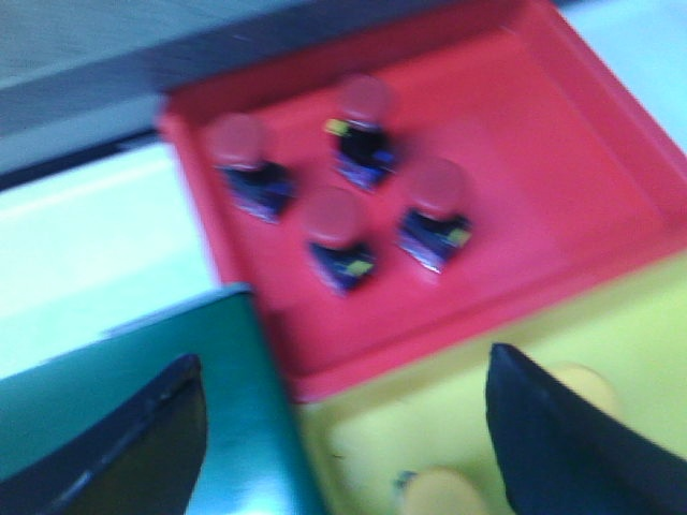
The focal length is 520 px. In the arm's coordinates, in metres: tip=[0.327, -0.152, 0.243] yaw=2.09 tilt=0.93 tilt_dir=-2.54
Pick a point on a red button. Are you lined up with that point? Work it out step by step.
Red button: pixel (335, 214)
Spot straight below the gripper: (394, 505)
Gap right in the image ≈ -0.018 m
Gap up in the image ≈ 0.142 m
Image right, in the arm's axes = (cos(yaw), sin(yaw)) = (cos(2.09), sin(2.09)) = (-0.496, 0.868)
Image up, in the arm's axes = (-sin(yaw), cos(yaw)) = (-0.868, -0.496)
Move = gap right × image right + gap up × image up = -0.018 × (-0.496, 0.868) + 0.142 × (-0.868, -0.496) = (-0.114, -0.086) m
Goal = tip + move = (0.327, -0.152) + (-0.114, -0.086) = (0.213, -0.238) m
Distance to move = √((-0.114)² + (-0.086)²) = 0.143 m
Lined up (within 0.02 m)? 0.143 ≥ 0.02, so no
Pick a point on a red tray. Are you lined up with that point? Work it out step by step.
Red tray: pixel (505, 96)
Spot straight below the gripper: (394, 505)
Gap right in the image ≈ 0.115 m
Gap up in the image ≈ 0.295 m
Image right, in the arm's axes = (cos(yaw), sin(yaw)) = (cos(2.09), sin(2.09)) = (-0.496, 0.868)
Image up, in the arm's axes = (-sin(yaw), cos(yaw)) = (-0.868, -0.496)
Move = gap right × image right + gap up × image up = 0.115 × (-0.496, 0.868) + 0.295 × (-0.868, -0.496) = (-0.313, -0.046) m
Goal = tip + move = (0.327, -0.152) + (-0.313, -0.046) = (0.014, -0.198) m
Distance to move = √((-0.313)² + (-0.046)²) = 0.316 m
Lined up (within 0.02 m)? 0.316 ≥ 0.02, so no
